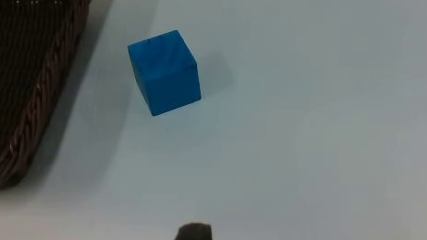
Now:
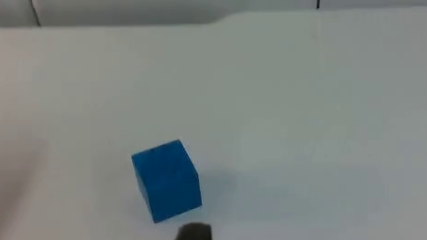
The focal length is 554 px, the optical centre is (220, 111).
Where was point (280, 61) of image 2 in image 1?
out of view
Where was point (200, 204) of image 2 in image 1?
[199, 97]
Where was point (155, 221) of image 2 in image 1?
[153, 114]
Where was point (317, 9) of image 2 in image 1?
out of view
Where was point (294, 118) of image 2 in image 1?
[297, 14]
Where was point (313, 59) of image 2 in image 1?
out of view
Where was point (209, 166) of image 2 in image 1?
[208, 62]
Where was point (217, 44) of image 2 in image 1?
out of view
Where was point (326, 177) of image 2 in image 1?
[330, 71]
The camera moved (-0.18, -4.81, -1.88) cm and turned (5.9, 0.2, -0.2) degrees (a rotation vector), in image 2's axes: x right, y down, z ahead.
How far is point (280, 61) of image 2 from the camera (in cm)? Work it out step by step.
Same point in image 1: out of view, so can't triangulate
Depth: about 69.1 cm
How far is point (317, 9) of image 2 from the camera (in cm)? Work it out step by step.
Same point in image 1: out of view, so can't triangulate
Depth: about 77.0 cm
